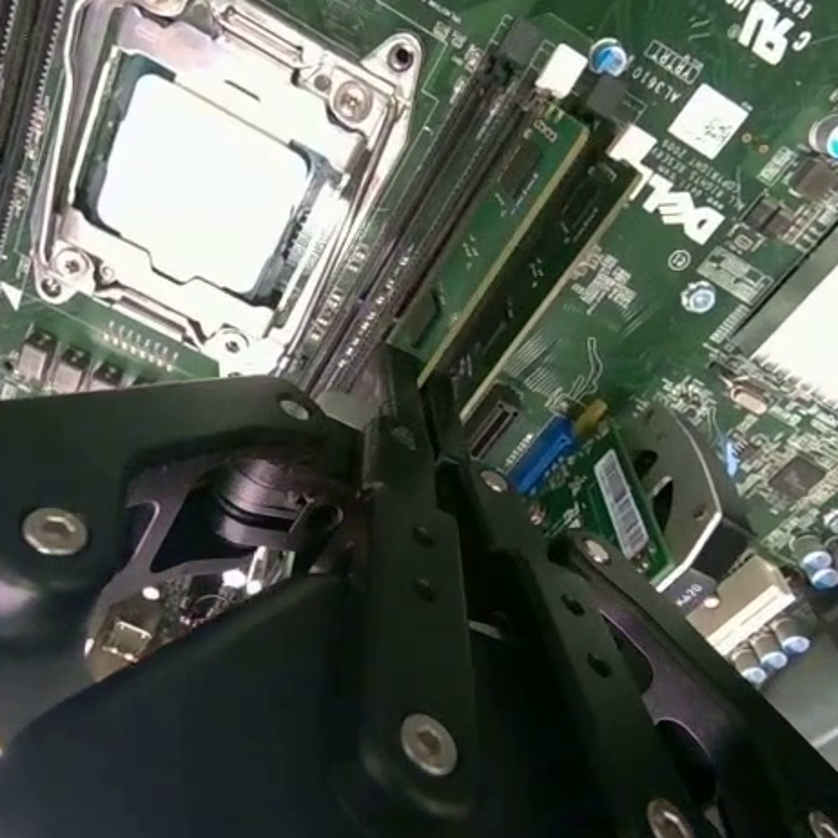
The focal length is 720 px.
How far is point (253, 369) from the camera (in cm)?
20.1
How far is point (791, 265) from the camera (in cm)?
17.3
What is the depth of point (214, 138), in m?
0.164
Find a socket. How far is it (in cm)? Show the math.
Position in the image: (211, 175)
Endpoints: (42, 150), (366, 213)
Span in pixels = √((366 - 42)² + (213 - 150)²) = 330 px
True span ≈ 8.1 cm
Depth = focal length × true span / span in pixels = 720 × 8.1 / 330 = 17.7 cm
